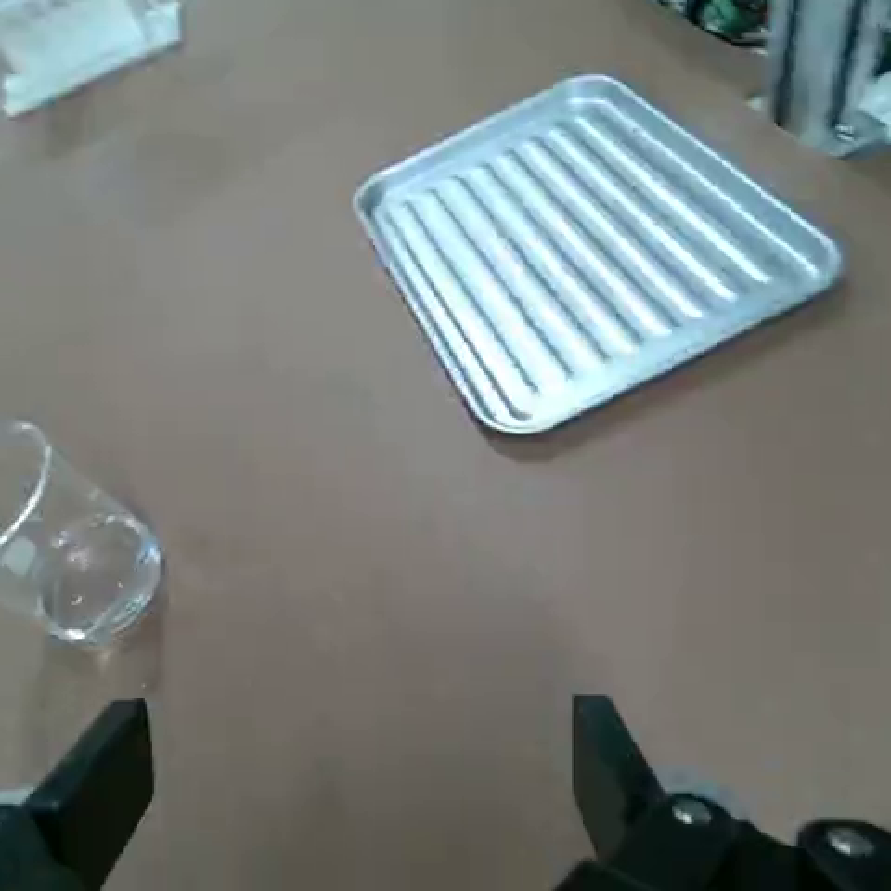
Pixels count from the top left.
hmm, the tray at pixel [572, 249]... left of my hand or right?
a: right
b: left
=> a
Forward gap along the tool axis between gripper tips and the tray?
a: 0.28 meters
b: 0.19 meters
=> a
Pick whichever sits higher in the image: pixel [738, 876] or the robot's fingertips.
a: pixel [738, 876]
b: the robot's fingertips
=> b
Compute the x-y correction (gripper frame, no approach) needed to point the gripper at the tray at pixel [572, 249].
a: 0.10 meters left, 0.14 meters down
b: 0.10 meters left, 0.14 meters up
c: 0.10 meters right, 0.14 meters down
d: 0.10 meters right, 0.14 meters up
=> d
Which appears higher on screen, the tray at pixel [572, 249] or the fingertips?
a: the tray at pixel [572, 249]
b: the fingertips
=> a
